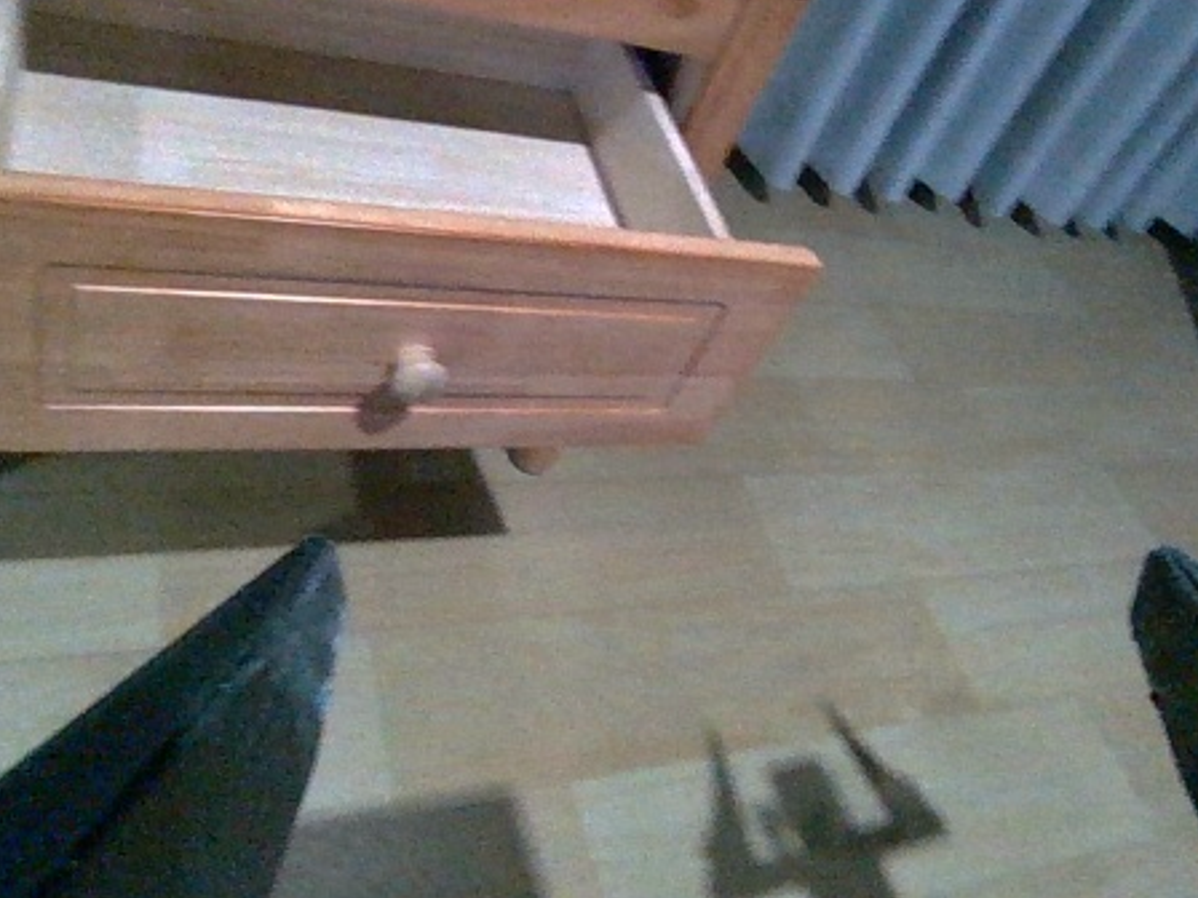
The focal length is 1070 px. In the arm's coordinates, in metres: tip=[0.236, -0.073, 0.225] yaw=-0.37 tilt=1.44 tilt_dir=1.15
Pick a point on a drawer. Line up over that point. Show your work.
Drawer: at (319, 332)
Going straight down, the gripper lands: below the picture
Offset right in the picture ~ -0.065 m
Offset up in the picture ~ 0.291 m
Picture right, in the arm's axes = (cos(yaw), sin(yaw)) = (cos(-0.37), sin(-0.37)) = (0.932, -0.362)
Picture up, in the arm's axes = (-sin(yaw), cos(yaw)) = (0.362, 0.932)
Move = offset right * picture right + offset up * picture up = -0.065 * (0.932, -0.362) + 0.291 * (0.362, 0.932) = (0.045, 0.295) m
Goal = tip + move = (0.236, -0.073) + (0.045, 0.295) = (0.281, 0.222) m
Length of the move = sqrt(0.045**2 + 0.295**2) = 0.298 m
Already lined up (within 0.02 m)? 0.298 >= 0.02, so no
